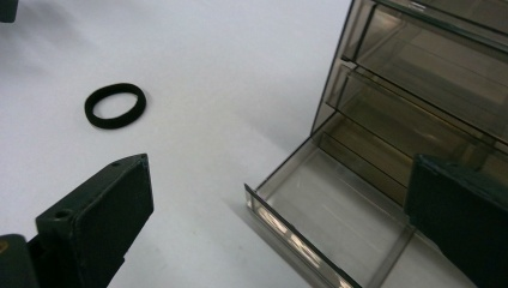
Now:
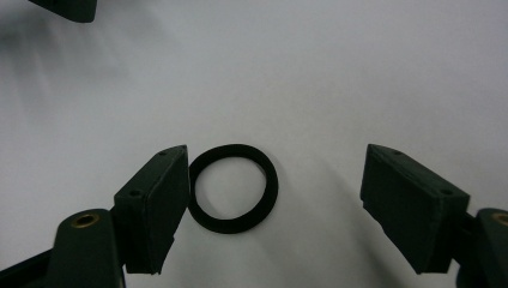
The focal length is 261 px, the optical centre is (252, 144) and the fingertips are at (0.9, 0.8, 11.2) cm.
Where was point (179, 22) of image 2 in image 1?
[85, 20]
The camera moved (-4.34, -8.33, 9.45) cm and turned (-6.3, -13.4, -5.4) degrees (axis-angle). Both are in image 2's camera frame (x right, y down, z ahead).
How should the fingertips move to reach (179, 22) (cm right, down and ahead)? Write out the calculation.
Same point in image 1: (85, 20)
Lens distortion: small
Without the rotation = (85, 20) rotated by (6.3, 13.4, 5.4) degrees = (167, -13)
Disparity in y = -13 - 22 = -35 px
Pixels from centre = -13 - 144 = -157 px
Depth = (focal length * move down - pixels from centre * move ahead) / disparity = (261 * (-8.33) - (-157) * 9.45) / (-35) = (-2174.13 - (-1483.65)) / (-35) = -690.48 / (-35) = 19.7 cm
Right of the camera = (x - centre x) * depth / focal length = (179 - 252) * 19.7 / 261 = -5.5 cm
Down from the camera = (y - centre y) * depth / focal length = (22 - 144) * 19.7 / 261 = -9.2 cm
From the fingertips = (right, down, depth) - fingertips = (-5.5, -9.2, 19.7) - (0.9, 0.8, 11.2) = (-6.4, -10.0, 8.5) cm
Between the fingers? no
